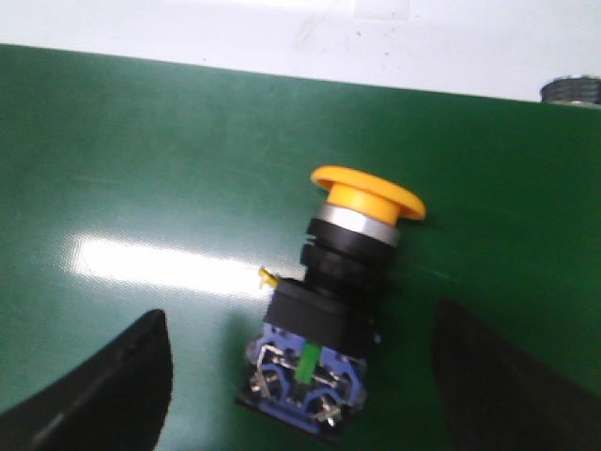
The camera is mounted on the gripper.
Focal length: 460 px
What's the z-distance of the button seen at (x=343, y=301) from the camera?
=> 5.4 inches.
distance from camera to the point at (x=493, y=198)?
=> 6.7 inches.
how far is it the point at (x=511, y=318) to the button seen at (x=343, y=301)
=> 2.6 inches.
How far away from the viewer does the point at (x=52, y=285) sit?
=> 6.9 inches.
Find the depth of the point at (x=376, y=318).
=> 6.5 inches.
